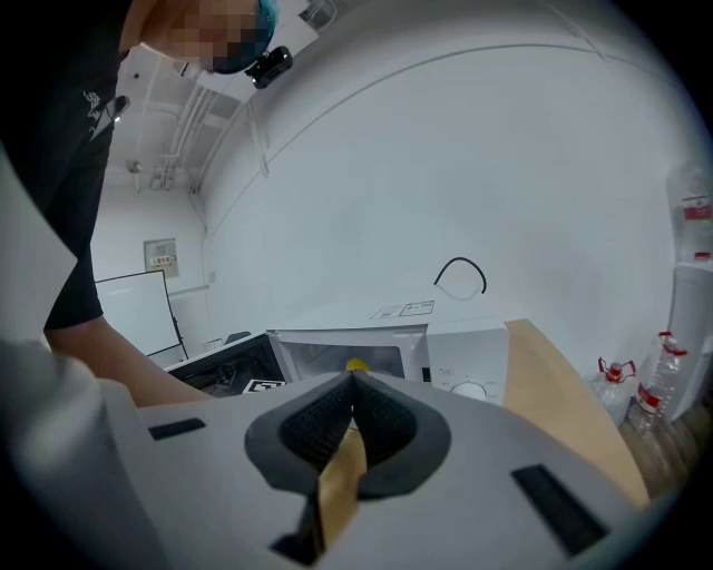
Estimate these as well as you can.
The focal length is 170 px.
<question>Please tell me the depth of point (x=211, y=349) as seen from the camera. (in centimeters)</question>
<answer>Its depth is about 175.3 cm.</answer>
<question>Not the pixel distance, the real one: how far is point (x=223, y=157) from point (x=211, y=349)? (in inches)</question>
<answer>Close to 95.9 in.</answer>
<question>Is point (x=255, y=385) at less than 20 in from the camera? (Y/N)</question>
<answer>Y.</answer>
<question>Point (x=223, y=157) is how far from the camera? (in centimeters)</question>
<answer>Somewhere near 141.6 cm.</answer>
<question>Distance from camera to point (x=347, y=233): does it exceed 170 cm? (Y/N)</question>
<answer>N.</answer>
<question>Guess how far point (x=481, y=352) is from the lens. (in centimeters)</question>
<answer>The camera is 12.7 cm from point (x=481, y=352).</answer>
